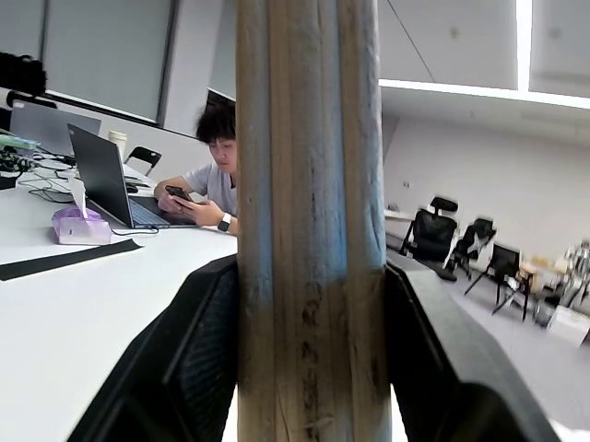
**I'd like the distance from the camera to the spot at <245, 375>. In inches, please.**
3.0 inches

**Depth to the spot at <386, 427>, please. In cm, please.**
7.6 centimeters

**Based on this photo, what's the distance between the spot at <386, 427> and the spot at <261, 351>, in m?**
0.040 meters

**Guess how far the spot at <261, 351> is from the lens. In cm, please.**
7.7 centimeters

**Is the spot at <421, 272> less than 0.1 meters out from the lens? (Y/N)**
Y

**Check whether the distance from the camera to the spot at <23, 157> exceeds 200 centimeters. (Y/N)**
N

